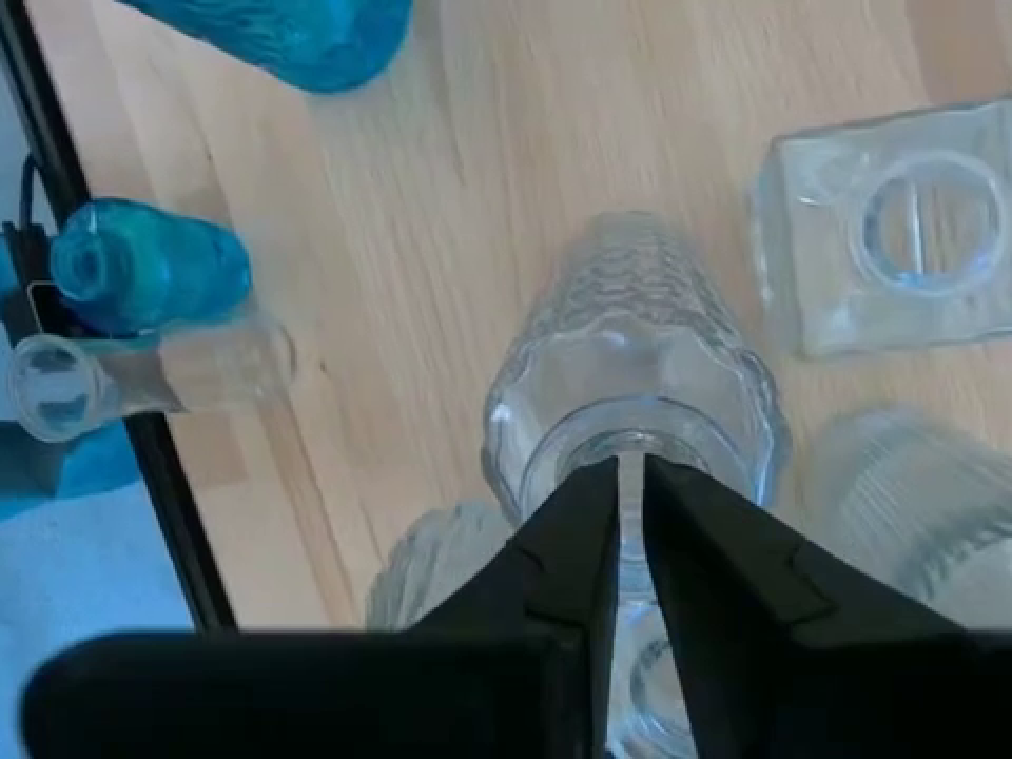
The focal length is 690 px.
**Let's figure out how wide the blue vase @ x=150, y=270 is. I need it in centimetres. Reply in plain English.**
Around 6.3 centimetres, I'd say.

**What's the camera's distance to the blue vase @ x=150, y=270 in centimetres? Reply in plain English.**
About 34.9 centimetres.

